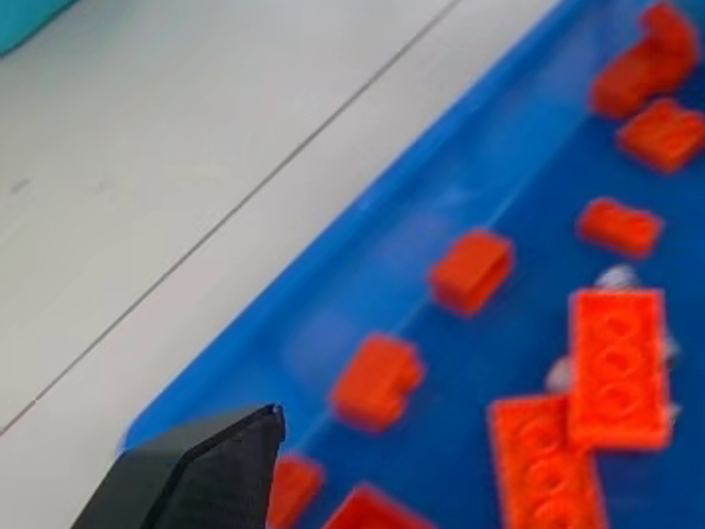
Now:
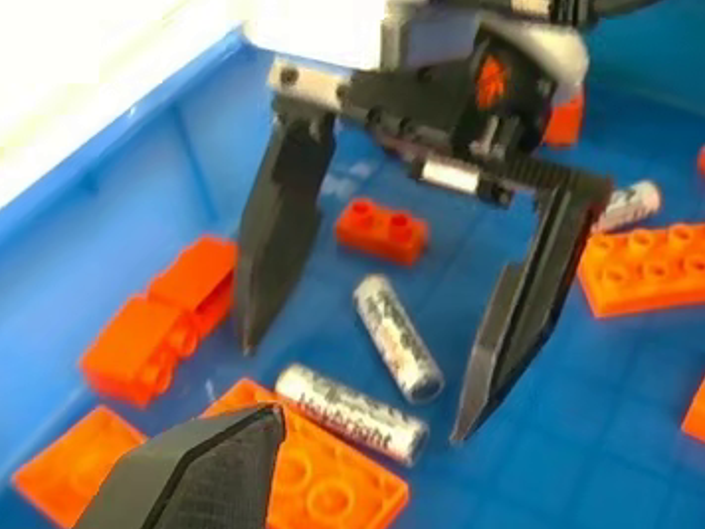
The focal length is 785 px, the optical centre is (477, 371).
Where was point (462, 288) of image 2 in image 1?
[690, 281]
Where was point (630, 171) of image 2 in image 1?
out of view
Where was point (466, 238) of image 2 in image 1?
[693, 237]
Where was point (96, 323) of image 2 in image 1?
[400, 300]
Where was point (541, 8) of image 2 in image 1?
moved
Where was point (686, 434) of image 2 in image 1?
out of view
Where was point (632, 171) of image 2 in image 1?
out of view
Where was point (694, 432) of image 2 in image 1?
out of view
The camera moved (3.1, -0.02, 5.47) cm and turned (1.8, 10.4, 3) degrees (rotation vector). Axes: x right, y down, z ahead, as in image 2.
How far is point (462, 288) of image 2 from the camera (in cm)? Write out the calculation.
In image 1: (690, 281)
Lens distortion: small
Without the rotation = (690, 281) rotated by (-1.8, -10.4, -3) degrees = (538, 301)
Disparity in x = 538 - 462 = 76 px
Pixels from centre = 538 - 477 = 61 px
Depth = (focal length * move right - pixels from centre * move ahead) / disparity = (785 * 3.1 - 61 * 5.47) / 76 = (2433.5 - 333.67) / 76 = 2099.83 / 76 = 27.6 cm
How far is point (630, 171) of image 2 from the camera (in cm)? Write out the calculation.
In image 1: out of view, so can't triangulate
Depth ≈ 31.2 cm
